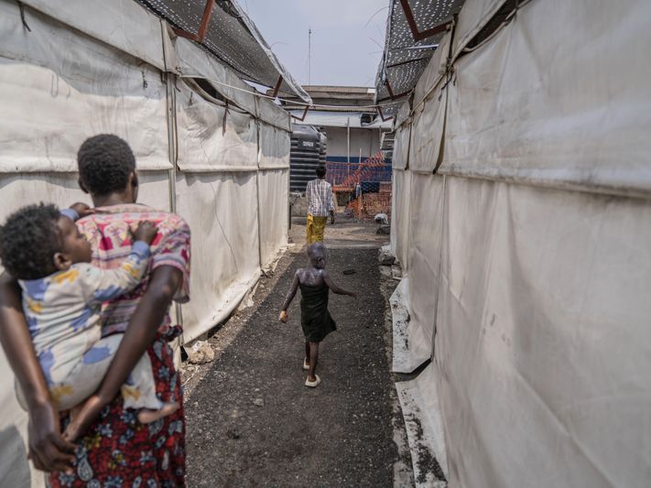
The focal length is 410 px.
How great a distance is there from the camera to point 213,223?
16.2 feet

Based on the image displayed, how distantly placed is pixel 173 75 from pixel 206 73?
0.62 metres

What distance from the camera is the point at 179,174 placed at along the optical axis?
4.01 m

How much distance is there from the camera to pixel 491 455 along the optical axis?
1860 mm

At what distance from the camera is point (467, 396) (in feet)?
7.60

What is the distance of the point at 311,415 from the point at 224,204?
2.99 m

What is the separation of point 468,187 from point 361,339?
2.62 meters

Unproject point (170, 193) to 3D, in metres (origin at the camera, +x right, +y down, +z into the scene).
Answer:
(-1.44, -0.47, 3.83)

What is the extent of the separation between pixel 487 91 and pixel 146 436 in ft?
7.82

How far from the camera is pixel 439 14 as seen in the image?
339 cm

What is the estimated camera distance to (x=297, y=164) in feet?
50.1

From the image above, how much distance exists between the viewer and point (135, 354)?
4.11 feet

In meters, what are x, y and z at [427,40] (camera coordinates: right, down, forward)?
(1.09, -2.18, 4.39)

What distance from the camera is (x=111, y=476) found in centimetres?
137

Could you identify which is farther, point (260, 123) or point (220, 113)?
point (260, 123)

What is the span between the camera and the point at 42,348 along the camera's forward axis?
1.19 meters

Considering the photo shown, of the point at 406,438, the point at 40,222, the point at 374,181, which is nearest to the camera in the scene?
the point at 40,222

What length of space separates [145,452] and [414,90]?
6116 millimetres

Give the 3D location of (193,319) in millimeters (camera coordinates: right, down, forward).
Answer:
(-1371, 790, 4288)

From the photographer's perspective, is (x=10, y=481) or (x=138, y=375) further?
(x=10, y=481)

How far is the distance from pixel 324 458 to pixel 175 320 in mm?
1865

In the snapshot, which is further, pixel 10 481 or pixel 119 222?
pixel 10 481

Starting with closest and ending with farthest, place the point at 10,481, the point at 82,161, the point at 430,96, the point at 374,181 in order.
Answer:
1. the point at 82,161
2. the point at 10,481
3. the point at 430,96
4. the point at 374,181
